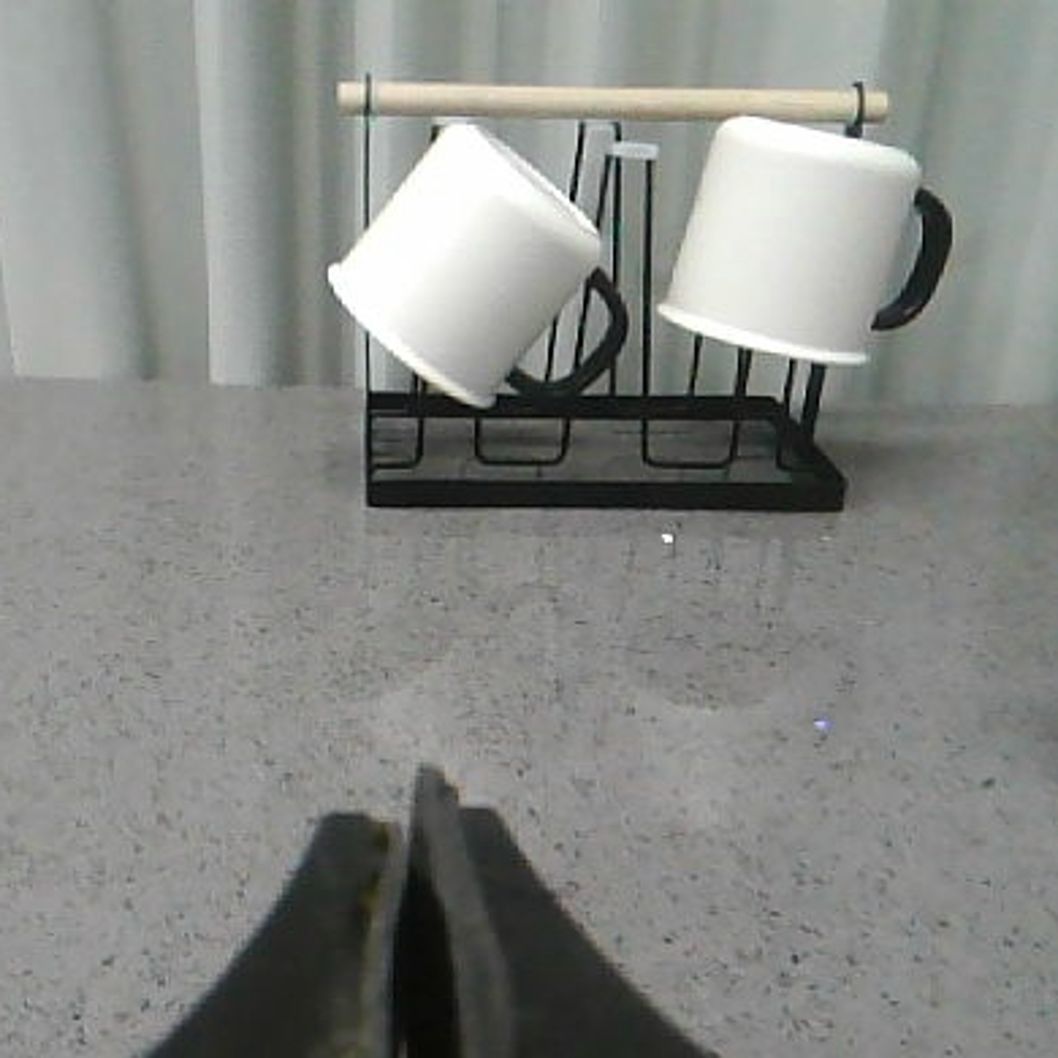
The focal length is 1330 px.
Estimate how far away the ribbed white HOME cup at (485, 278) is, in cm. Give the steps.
Actual size ≈ 8.4 cm
Opposite edges: (391, 202), (545, 327)
Apparent size = sqrt((545 - 391)^2 + (327 - 202)^2) = 198 px
Distance from the camera = focal length * actual size / apparent size = 1330 * 8.4 / 198 = 56.4 cm
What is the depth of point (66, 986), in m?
0.34
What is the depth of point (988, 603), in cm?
54.7
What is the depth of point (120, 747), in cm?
44.5
